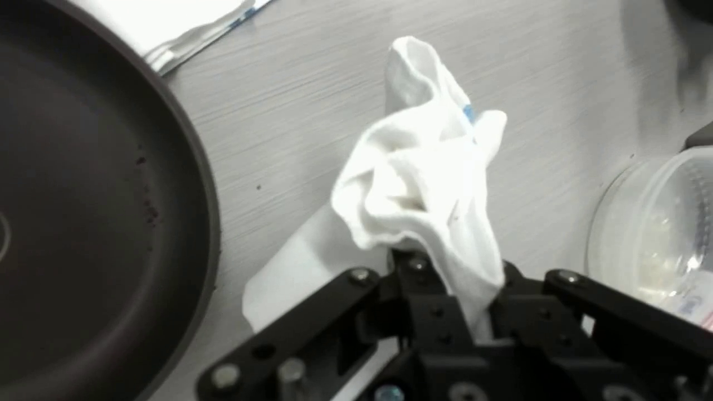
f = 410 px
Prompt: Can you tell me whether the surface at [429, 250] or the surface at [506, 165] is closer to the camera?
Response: surface at [429, 250]

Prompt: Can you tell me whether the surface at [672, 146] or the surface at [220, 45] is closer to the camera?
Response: surface at [220, 45]

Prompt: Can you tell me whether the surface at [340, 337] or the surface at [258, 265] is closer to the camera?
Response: surface at [340, 337]

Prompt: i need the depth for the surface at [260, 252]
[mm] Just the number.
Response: 349

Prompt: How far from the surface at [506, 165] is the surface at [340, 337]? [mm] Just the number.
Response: 388

